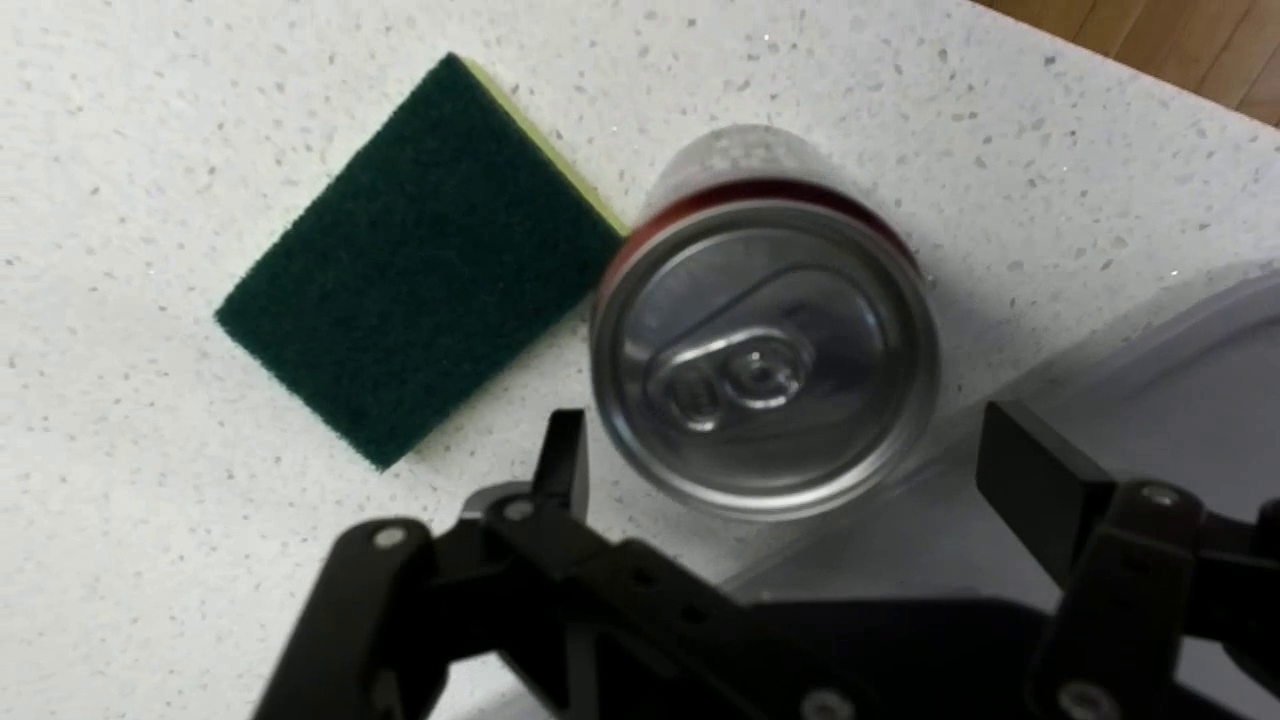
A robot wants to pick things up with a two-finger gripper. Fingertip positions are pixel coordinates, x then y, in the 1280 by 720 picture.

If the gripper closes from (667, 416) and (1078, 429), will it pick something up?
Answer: No

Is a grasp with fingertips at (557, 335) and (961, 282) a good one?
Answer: Yes

